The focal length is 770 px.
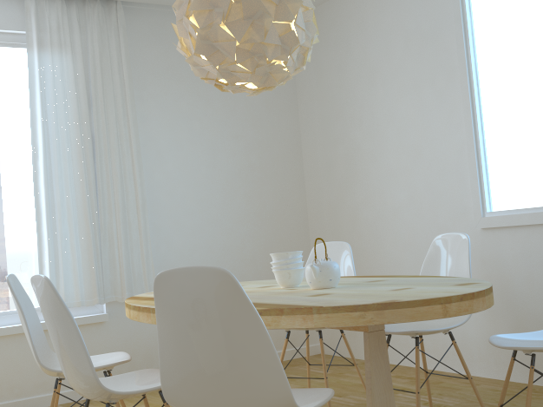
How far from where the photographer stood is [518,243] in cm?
431

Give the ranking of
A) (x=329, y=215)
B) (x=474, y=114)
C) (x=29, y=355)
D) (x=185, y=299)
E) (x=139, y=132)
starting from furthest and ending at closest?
(x=329, y=215) > (x=139, y=132) > (x=29, y=355) > (x=474, y=114) > (x=185, y=299)

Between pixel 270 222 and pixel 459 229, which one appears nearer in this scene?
pixel 459 229

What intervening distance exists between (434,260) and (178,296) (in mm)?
2118

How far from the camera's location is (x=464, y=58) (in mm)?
4529

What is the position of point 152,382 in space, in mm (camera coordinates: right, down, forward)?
(-447, 673, 2932)

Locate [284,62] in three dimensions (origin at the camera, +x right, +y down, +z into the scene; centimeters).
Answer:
(6, -59, 322)

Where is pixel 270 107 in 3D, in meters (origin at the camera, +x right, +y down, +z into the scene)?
(-0.01, -0.76, 6.09)

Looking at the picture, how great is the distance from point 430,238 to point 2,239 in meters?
2.78

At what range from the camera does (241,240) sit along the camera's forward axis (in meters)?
5.86

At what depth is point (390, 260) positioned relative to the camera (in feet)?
17.4

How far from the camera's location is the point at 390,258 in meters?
5.31

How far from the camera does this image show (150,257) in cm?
541

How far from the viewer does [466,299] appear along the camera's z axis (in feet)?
7.89

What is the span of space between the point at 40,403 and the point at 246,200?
203 centimetres

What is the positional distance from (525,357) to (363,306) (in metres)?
2.33

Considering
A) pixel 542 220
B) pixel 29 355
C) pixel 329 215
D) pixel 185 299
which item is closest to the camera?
pixel 185 299

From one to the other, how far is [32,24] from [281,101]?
6.46 ft

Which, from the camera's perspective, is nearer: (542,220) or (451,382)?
(542,220)

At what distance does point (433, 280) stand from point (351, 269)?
1326 mm

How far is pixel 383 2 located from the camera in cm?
522

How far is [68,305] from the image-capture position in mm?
5050

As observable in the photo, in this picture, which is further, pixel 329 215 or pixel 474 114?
pixel 329 215
